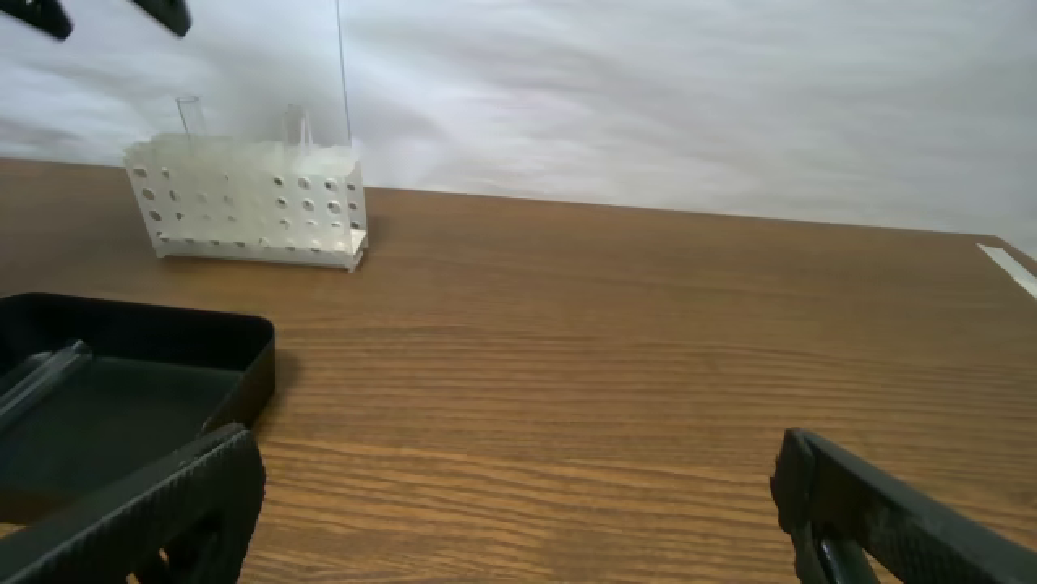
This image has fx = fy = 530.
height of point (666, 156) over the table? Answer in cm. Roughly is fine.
6cm.
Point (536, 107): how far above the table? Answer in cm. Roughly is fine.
11cm.
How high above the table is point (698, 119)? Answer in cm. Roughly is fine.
11cm.
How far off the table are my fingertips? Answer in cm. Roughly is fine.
17cm.
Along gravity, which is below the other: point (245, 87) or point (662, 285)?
Point (662, 285).
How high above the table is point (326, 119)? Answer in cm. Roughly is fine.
7cm.
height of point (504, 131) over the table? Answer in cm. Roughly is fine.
8cm.
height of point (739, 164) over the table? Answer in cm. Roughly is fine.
6cm.
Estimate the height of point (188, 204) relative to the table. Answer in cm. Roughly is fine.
5cm.
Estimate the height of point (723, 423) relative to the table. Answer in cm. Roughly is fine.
0cm.
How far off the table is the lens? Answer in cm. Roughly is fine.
25cm.
